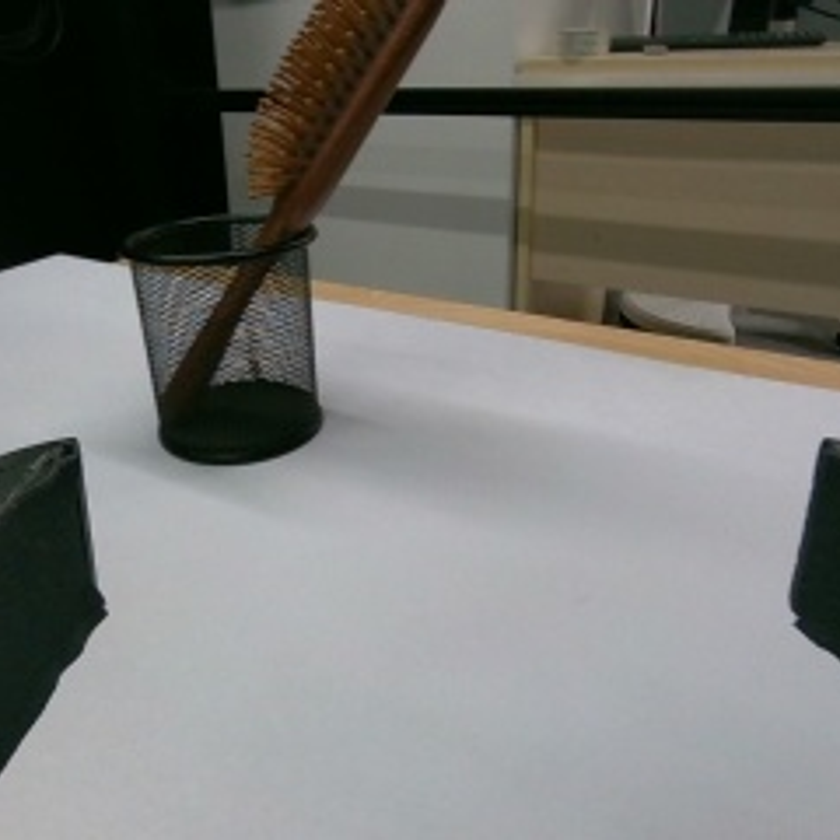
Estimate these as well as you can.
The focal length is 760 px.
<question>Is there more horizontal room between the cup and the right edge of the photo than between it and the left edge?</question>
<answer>Yes</answer>
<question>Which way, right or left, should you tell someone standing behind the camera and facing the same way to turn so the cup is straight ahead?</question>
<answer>Left</answer>
